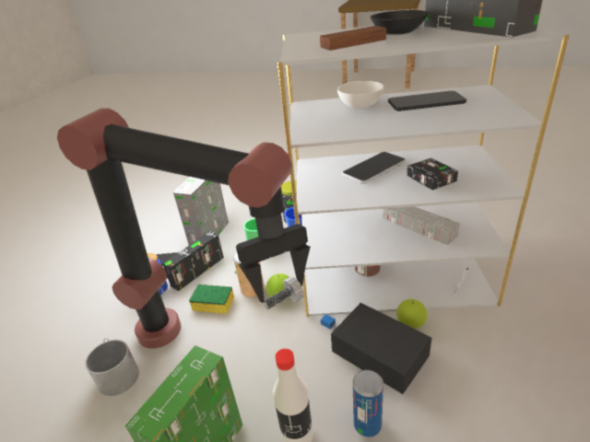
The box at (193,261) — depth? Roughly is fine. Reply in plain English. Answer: I'd estimate 116 cm.
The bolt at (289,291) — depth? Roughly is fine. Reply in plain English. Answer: I'd estimate 79 cm.
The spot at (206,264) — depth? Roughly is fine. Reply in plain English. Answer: I'd estimate 121 cm.
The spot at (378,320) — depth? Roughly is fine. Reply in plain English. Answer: I'd estimate 92 cm.
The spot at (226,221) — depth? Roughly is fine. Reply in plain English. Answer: I'd estimate 141 cm.
